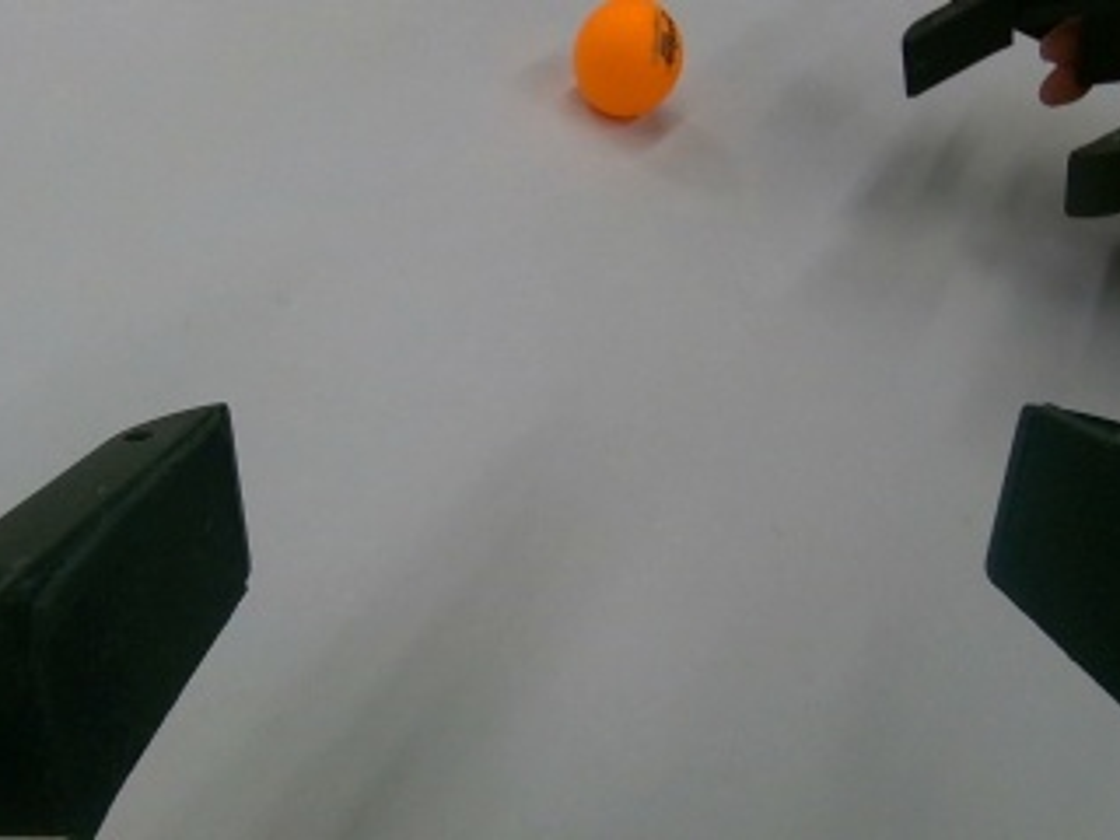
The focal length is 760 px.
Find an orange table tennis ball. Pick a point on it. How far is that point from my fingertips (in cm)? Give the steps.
Where the fingertips would meet: at (604, 463), depth ≈ 11.2 cm
Orange table tennis ball: at (624, 50), depth ≈ 26.2 cm
Ahead = object depth − fingertip depth = 26.2 − 11.2 = 15.0 cm
Right of the fingertips ≈ 2.1 cm
Down from the fingertips ≈ -13.4 cm
Distance = √(ahead² + right² + down²) = √(15.0² + 2.1² + (-13.4)²) = 20.2 cm
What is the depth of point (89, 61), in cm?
24.7
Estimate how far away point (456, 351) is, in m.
0.211
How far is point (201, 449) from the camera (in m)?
0.082
